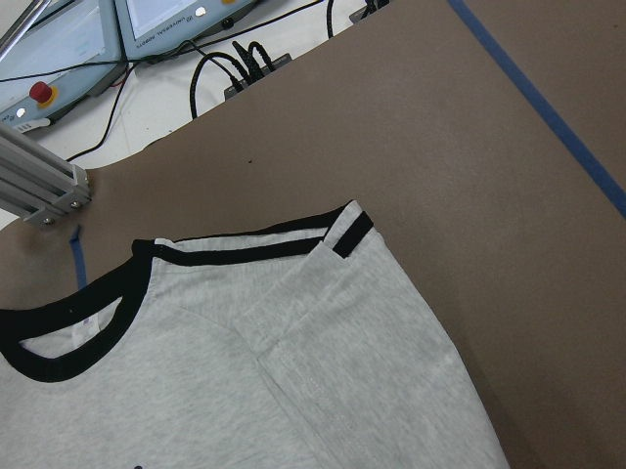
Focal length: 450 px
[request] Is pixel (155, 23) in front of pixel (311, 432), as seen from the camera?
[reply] No.
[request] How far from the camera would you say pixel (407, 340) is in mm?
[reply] 292 mm.
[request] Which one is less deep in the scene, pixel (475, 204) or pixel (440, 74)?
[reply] Pixel (475, 204).
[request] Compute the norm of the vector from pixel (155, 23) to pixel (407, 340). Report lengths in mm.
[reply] 578 mm.
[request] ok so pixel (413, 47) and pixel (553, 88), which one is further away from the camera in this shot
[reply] Pixel (413, 47).
